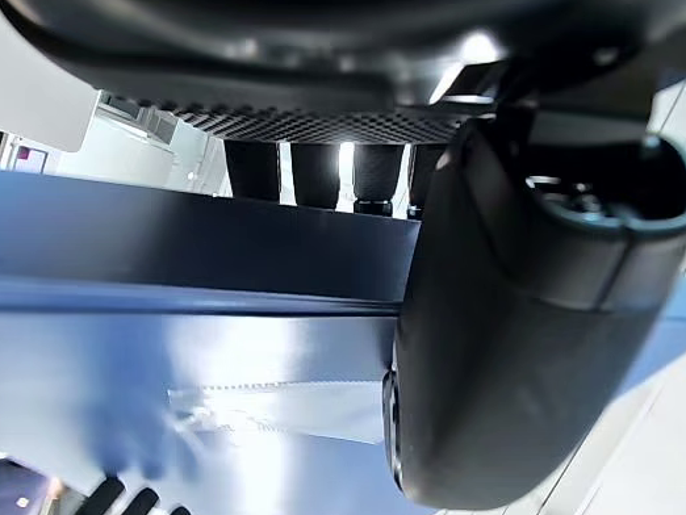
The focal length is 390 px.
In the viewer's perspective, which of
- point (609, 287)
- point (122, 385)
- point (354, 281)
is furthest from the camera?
point (122, 385)

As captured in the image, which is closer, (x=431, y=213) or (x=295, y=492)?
(x=431, y=213)

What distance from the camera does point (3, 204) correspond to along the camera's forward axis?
93mm

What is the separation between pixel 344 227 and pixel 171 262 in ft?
0.136

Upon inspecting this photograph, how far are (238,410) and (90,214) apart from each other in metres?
0.073

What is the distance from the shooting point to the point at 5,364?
10.3 centimetres

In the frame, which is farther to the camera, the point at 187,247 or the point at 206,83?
the point at 187,247

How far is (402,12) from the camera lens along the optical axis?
0.138 feet

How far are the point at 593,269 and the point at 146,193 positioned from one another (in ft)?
0.331

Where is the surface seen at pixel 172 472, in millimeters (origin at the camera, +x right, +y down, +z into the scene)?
(-80, 100, 185)

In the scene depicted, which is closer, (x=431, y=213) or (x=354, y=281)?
(x=431, y=213)

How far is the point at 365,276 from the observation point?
9.0 cm

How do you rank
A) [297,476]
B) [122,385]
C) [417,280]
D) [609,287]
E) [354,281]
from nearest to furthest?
1. [609,287]
2. [417,280]
3. [354,281]
4. [122,385]
5. [297,476]

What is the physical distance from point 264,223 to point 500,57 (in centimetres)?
6.9

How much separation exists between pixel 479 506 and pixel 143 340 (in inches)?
3.34

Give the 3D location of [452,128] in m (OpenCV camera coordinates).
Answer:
(0.020, -0.024, 0.073)

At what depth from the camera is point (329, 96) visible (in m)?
0.057

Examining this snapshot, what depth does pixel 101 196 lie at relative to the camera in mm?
100

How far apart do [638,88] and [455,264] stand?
0.028 metres

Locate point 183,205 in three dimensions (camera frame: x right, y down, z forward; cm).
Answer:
(-4.2, -1.4, 10.2)

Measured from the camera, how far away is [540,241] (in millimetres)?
42

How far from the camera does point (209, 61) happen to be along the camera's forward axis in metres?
0.050

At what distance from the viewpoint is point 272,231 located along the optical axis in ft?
0.326
